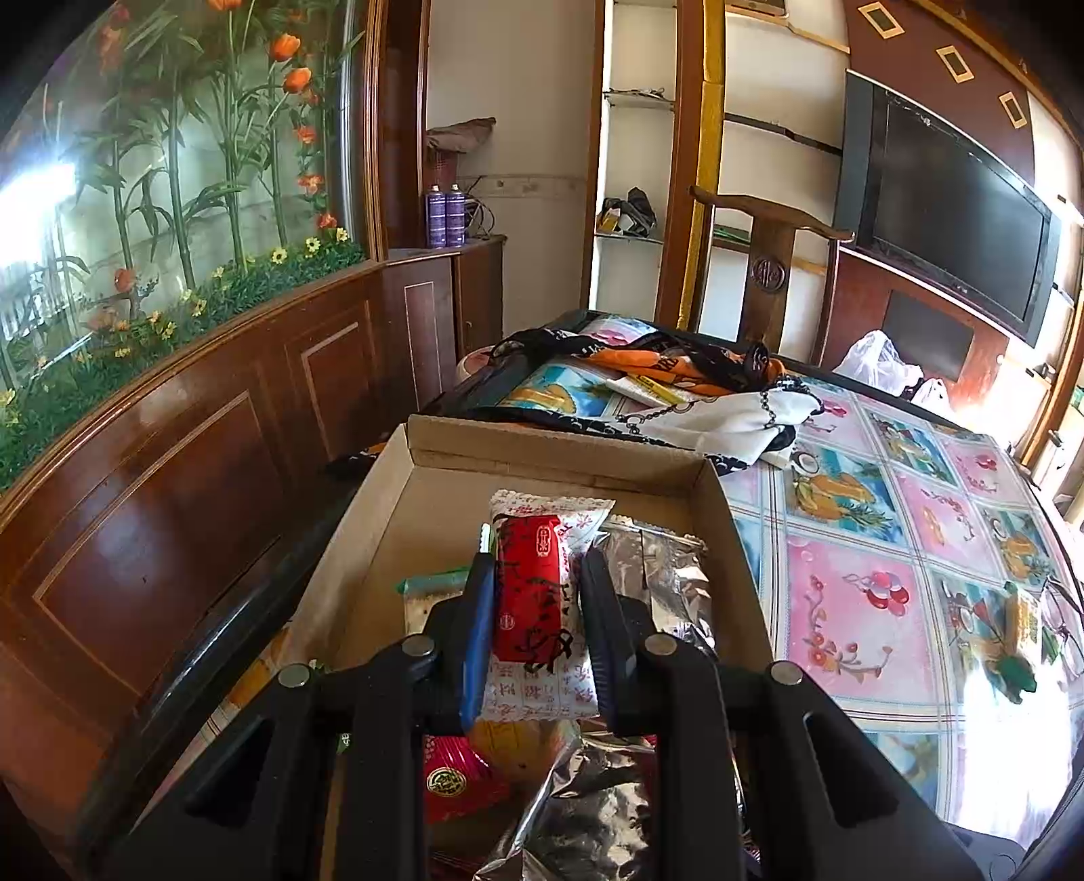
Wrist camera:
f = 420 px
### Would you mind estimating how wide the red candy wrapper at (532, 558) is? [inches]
0.6 in

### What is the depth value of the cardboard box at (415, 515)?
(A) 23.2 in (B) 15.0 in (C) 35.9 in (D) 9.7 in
D

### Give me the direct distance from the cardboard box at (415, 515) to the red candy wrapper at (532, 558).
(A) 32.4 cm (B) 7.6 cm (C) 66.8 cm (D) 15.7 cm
D

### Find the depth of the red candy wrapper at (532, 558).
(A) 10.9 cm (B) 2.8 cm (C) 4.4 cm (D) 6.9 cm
A

